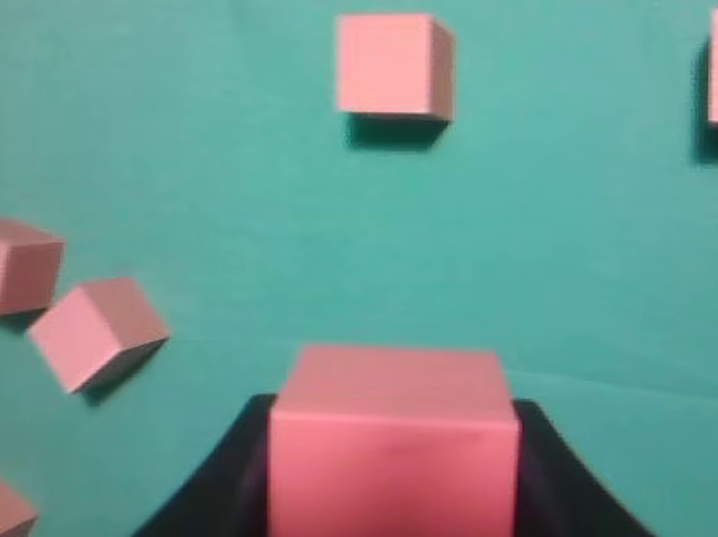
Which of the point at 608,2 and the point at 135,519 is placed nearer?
the point at 608,2

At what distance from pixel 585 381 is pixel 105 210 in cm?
19.4

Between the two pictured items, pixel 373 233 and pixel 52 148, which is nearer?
pixel 373 233

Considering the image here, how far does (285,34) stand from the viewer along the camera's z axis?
0.926 ft

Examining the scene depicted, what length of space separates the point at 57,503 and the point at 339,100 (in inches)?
8.52

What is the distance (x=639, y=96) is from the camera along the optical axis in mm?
240

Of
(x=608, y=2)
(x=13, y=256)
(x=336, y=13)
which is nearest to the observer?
(x=608, y=2)

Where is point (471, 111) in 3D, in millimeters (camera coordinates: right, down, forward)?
(37, -52, 261)

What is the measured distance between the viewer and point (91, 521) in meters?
0.342

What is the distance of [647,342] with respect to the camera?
25.0 centimetres

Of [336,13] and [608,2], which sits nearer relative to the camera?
[608,2]

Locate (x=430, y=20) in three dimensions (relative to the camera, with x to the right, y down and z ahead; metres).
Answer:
(0.021, -0.074, 0.233)

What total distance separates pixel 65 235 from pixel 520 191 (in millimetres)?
186

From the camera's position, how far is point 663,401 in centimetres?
25.1

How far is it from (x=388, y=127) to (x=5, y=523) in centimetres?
22.8

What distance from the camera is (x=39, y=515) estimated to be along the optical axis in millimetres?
352

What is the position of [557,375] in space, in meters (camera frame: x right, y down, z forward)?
(0.065, 0.035, 0.263)

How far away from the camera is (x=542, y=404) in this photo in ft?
0.871

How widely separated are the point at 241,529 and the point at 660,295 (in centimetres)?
19.1

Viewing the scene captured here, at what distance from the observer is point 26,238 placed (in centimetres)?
32.1

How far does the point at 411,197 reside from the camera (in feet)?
0.896

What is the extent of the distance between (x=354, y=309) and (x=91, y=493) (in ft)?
0.466

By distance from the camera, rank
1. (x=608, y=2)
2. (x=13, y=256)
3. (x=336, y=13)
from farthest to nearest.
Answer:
(x=13, y=256) → (x=336, y=13) → (x=608, y=2)
